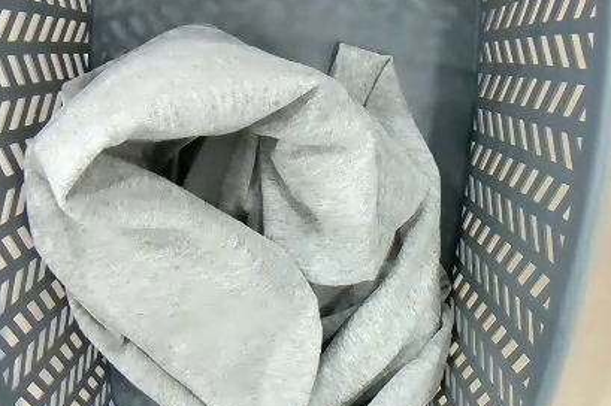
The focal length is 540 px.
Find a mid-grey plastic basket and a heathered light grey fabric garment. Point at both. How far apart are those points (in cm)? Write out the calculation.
Mid-grey plastic basket: at (495, 2), depth ≈ 23.0 cm
Heathered light grey fabric garment: at (266, 293), depth ≈ 22.5 cm
Offset across the image ≈ 17.5 cm
Depth offset = 23.0 - 22.5 = 0.5 cm
Total distance = √(offset across the image² + depth offset²) = √(17.5² + 0.5²) = 17.5 cm
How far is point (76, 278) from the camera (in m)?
0.207
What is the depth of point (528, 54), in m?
0.200
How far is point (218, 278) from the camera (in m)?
0.213
